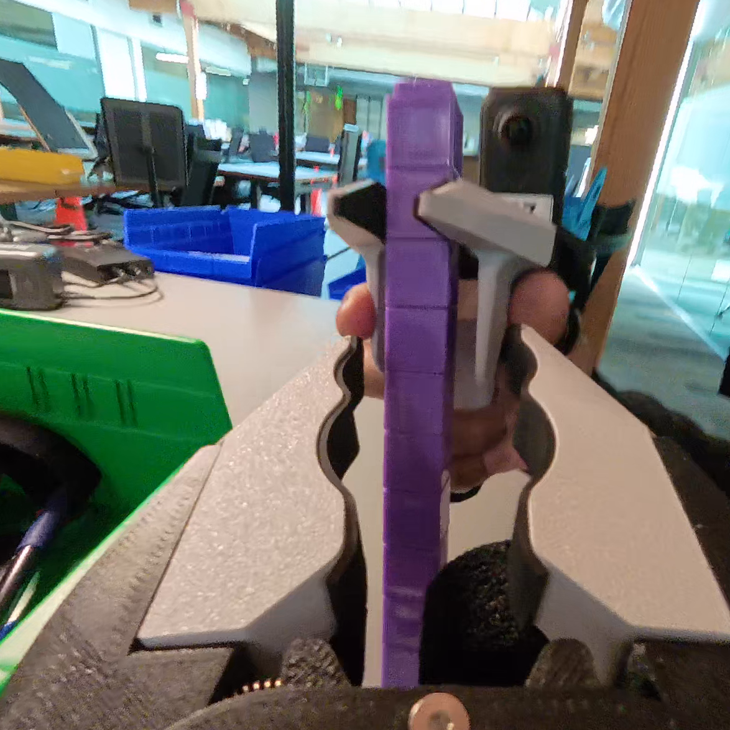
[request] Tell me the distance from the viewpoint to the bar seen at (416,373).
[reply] 144 mm
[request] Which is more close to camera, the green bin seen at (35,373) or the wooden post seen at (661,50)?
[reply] the green bin
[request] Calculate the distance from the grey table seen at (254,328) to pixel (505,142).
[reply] 384 mm
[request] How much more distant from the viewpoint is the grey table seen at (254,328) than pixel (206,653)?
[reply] 513 mm
